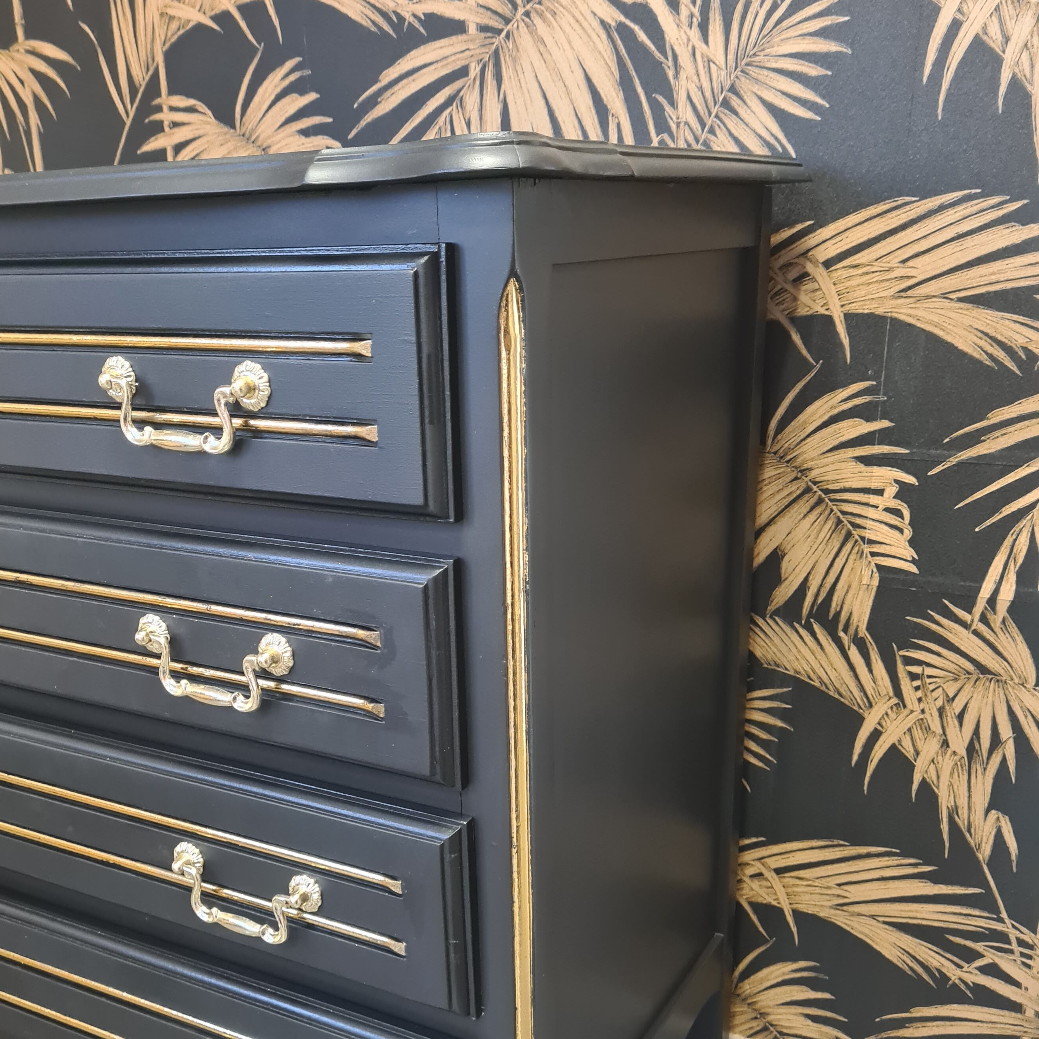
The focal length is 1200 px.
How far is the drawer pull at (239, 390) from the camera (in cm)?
67.8
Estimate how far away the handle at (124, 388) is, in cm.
67.8
